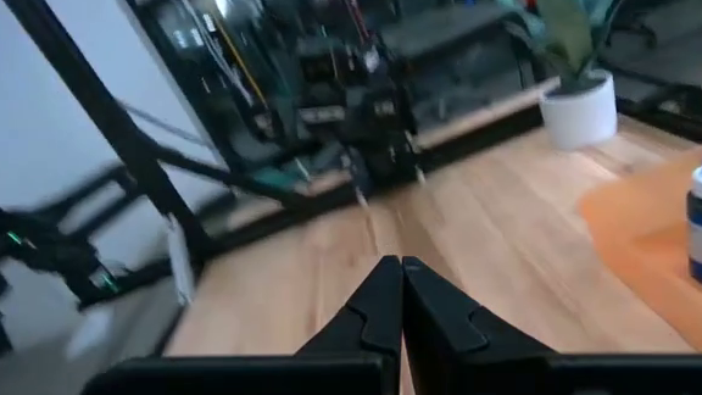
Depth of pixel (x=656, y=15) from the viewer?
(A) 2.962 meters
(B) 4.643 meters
(A) 2.962 meters
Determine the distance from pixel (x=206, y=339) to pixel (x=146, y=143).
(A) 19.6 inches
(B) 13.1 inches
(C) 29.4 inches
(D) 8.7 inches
(B) 13.1 inches
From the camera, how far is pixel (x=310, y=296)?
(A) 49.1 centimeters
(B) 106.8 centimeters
(A) 49.1 centimeters
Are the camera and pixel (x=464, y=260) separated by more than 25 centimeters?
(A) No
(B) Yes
(B) Yes
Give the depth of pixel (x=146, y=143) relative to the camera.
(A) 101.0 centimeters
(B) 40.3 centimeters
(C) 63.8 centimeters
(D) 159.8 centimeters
(C) 63.8 centimeters
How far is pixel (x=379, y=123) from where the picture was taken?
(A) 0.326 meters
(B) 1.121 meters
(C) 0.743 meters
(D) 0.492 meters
(D) 0.492 meters
